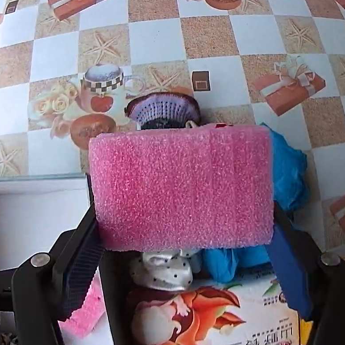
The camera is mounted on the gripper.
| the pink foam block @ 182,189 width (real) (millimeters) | 45 |
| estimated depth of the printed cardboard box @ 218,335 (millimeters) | 185 |
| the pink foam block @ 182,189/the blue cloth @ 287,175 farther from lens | blue cloth |
